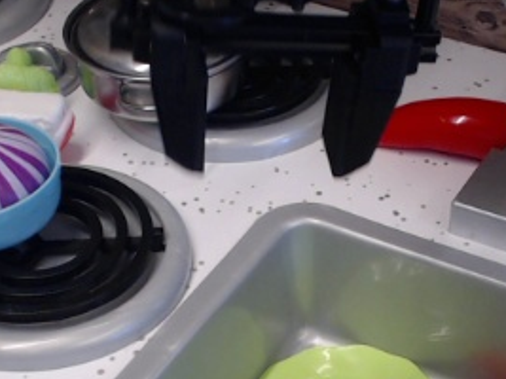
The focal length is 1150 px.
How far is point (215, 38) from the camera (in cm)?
34.4
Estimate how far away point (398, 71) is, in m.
0.351
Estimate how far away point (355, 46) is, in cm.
35.3
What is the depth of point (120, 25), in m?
0.336
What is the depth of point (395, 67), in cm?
35.0
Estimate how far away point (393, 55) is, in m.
0.347
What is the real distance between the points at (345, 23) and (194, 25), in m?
0.047
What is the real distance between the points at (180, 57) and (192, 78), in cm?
0.8
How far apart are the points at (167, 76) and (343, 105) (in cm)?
6.4
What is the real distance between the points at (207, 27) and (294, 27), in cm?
2.6
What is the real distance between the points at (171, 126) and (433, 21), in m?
0.087
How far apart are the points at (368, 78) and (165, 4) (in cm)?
6.4
